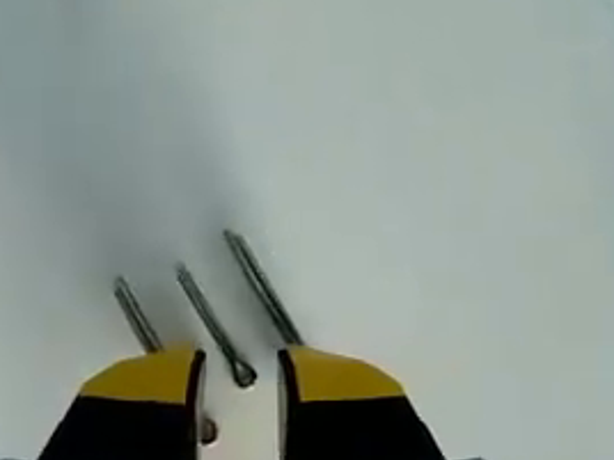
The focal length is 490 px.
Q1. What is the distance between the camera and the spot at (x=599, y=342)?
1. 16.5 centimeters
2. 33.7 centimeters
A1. 1.

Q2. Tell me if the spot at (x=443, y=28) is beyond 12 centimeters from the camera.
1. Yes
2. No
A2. 1.

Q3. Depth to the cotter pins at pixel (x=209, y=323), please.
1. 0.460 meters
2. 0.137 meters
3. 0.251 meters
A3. 2.

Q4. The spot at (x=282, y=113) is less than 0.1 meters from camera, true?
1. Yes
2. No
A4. 2.

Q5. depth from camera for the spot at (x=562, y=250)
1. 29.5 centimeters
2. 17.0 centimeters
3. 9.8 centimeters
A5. 2.

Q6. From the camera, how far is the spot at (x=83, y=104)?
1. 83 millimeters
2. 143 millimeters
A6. 2.

